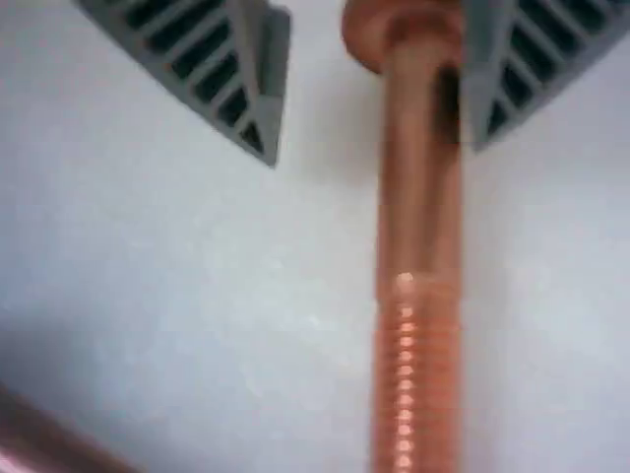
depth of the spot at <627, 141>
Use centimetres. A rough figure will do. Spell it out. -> thirteen centimetres
